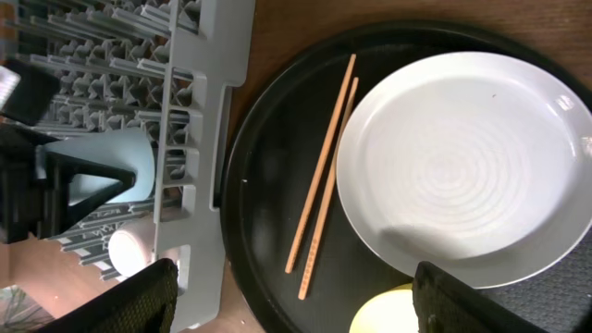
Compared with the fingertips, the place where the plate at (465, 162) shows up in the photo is higher.
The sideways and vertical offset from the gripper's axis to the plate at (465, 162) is 5.6 inches right and 1.1 inches down.
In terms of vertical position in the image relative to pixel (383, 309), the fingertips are further up.
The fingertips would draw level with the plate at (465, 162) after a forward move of 6.1 inches.
